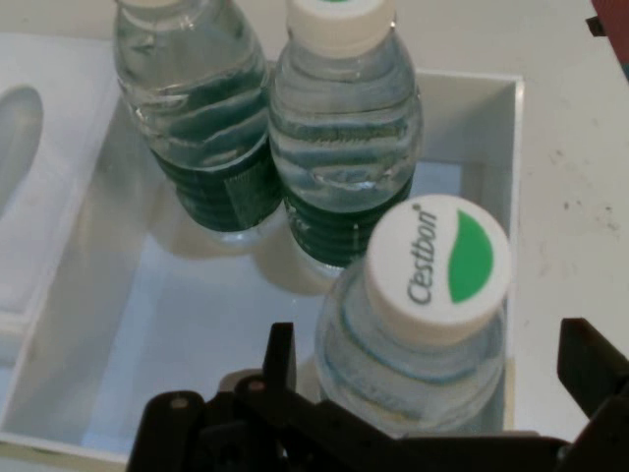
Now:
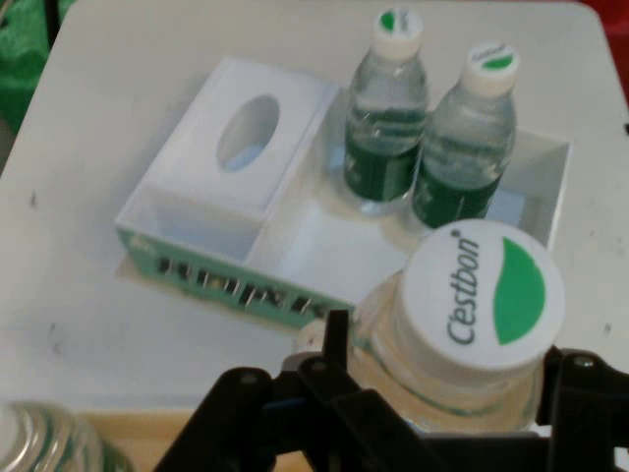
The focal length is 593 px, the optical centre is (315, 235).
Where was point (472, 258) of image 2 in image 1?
moved
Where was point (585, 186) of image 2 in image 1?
[544, 131]
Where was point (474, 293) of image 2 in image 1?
moved
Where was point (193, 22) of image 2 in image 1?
out of view
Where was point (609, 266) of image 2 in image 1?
[601, 254]
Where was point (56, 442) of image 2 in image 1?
out of view
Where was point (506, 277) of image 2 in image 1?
moved
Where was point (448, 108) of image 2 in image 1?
[287, 84]
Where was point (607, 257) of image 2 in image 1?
[595, 238]
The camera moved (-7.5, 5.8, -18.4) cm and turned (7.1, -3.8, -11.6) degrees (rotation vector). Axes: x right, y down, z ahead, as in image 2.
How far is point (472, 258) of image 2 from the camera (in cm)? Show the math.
In image 1: it moved, so can't triangulate
Depth by eye ≈ 13.2 cm
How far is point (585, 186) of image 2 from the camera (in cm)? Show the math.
In image 1: (544, 131)
Lens distortion: small
Without the rotation = (544, 131) rotated by (-7.1, 3.8, 11.6) degrees = (597, 256)
Disparity in y = 256 - 186 = 70 px
Pixels from centre = 256 - 235 = 21 px
Depth = (focal length * move down - pixels from centre * move ahead) / disparity = (593 * 5.8 - 21 * (-18.4)) / 70 = (3439.4 - (-386.4)) / 70 = 3825.8 / 70 = 54.7 cm
